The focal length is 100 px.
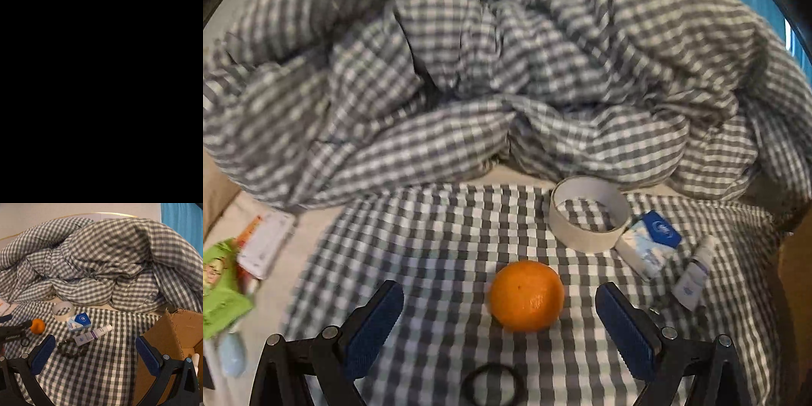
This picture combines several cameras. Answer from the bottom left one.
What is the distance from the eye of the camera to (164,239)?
0.169 meters

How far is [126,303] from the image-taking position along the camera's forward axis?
348mm

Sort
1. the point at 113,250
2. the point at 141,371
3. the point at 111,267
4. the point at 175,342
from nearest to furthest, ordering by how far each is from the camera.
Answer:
the point at 175,342, the point at 141,371, the point at 113,250, the point at 111,267

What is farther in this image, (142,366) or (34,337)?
(34,337)

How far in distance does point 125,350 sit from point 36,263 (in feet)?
1.581

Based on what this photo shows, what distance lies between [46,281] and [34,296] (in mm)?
89

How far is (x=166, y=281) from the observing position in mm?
247

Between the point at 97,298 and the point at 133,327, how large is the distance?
16.2 centimetres

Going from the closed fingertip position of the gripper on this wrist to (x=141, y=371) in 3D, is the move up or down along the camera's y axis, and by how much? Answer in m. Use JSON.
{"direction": "down", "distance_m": 0.093}

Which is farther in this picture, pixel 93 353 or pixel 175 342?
pixel 93 353

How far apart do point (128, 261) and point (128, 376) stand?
325 mm

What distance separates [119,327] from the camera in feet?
0.985

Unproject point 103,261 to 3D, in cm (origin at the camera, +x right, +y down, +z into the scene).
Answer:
(0.7, -13.7, 28.5)

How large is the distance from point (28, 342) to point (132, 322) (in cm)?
35.3

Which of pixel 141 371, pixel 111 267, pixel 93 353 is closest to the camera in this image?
pixel 141 371

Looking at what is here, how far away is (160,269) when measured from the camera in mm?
260

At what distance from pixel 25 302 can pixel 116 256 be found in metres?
0.452

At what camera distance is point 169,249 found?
0.576 ft

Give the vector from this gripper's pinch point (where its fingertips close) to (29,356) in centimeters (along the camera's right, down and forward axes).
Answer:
(-5.7, 0.4, -7.0)

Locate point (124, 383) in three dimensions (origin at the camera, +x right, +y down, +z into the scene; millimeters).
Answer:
(56, 183, 166)

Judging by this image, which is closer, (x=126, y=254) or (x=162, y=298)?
(x=126, y=254)

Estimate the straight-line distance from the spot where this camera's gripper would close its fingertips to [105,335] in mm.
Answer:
163

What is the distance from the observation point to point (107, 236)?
0.229 meters

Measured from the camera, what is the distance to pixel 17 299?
355 mm

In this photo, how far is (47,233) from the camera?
0.263 m

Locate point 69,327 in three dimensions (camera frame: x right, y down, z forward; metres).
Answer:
(-0.098, 0.069, 0.278)

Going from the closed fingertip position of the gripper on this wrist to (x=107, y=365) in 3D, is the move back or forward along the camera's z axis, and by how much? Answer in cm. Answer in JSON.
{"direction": "forward", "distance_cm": 8.0}
